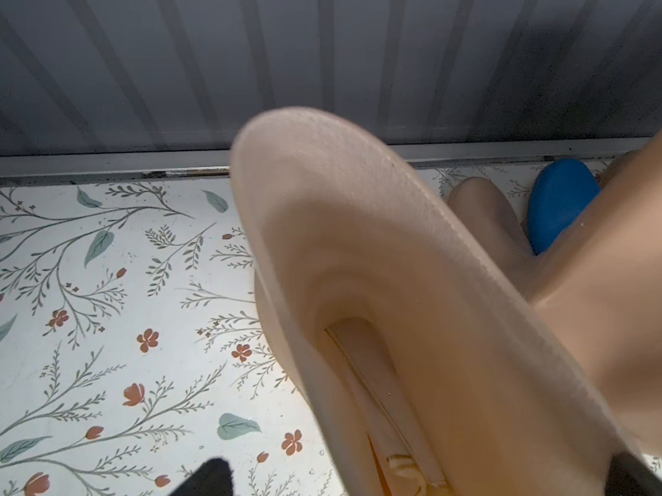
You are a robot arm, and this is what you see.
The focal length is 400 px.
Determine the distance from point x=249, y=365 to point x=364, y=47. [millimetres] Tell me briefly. Just about 272 mm.
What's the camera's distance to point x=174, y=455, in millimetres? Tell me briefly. 328 mm from the camera.
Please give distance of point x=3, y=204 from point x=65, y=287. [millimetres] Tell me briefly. About 95 mm.
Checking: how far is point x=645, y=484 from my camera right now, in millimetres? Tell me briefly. Somewhere near 69 mm.
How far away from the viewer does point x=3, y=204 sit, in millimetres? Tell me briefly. Roughly 410 mm.
